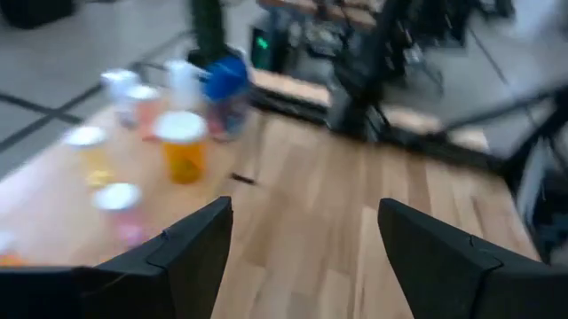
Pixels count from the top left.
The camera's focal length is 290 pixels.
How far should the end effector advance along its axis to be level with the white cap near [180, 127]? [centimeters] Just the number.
18.0
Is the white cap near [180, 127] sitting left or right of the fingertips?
left
